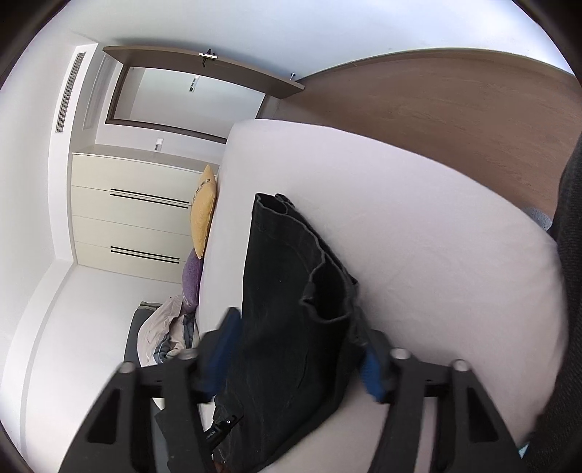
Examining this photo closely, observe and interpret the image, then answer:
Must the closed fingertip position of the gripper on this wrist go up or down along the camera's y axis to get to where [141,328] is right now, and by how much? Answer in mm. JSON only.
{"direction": "down", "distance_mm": 562}

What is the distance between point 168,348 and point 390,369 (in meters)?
1.26

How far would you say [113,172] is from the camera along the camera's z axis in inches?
77.14

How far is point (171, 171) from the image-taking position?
7.438ft

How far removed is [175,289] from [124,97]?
3.19m

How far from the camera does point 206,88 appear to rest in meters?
2.53

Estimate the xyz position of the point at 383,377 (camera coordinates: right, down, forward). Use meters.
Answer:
(0.038, 0.050, 0.071)

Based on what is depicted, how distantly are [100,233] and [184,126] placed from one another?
2008 mm

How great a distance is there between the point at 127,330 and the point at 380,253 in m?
2.87

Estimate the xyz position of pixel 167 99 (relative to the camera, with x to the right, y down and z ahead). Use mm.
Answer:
(-1801, -2296, 2438)

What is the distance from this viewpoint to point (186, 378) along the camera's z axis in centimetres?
6.7

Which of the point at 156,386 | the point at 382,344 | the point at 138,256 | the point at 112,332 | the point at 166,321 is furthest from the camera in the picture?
the point at 138,256

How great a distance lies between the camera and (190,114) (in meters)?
2.69

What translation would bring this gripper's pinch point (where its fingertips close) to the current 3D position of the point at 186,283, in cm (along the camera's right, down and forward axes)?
(-63.0, 17.2, 116.2)

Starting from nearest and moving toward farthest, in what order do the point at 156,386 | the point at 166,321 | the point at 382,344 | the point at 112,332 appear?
the point at 156,386 → the point at 382,344 → the point at 166,321 → the point at 112,332

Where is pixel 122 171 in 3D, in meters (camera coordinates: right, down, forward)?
(-1.962, -0.944, 2.004)

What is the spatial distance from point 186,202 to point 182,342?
1935 millimetres

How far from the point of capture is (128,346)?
1747 millimetres

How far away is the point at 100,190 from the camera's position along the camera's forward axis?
1.99 meters

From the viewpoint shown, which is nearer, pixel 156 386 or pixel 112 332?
pixel 156 386

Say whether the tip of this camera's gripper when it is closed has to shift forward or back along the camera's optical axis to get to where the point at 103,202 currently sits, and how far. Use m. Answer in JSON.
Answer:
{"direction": "forward", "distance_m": 1.949}

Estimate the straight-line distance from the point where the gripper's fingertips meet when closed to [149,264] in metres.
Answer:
3.25

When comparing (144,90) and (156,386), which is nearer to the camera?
(156,386)

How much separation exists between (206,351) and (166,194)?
2.79 metres

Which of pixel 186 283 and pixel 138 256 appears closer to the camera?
pixel 186 283

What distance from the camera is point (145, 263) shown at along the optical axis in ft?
8.85

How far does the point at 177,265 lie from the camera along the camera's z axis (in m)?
2.89
